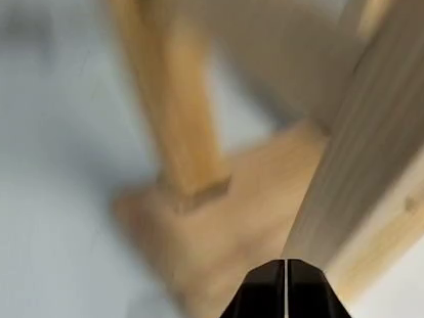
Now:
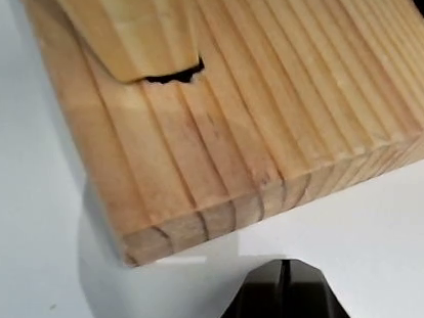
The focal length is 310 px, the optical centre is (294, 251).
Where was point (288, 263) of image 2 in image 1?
on the gripper
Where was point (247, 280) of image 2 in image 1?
on the gripper
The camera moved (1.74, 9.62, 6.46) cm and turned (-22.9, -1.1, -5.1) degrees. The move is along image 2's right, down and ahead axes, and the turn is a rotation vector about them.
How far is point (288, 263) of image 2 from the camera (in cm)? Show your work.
In image 1: it moves with the camera, so can't triangulate
Estimated depth ≈ 9.6 cm
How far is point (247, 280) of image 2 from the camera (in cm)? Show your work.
In image 1: it moves with the camera, so can't triangulate
Estimated depth ≈ 8.2 cm
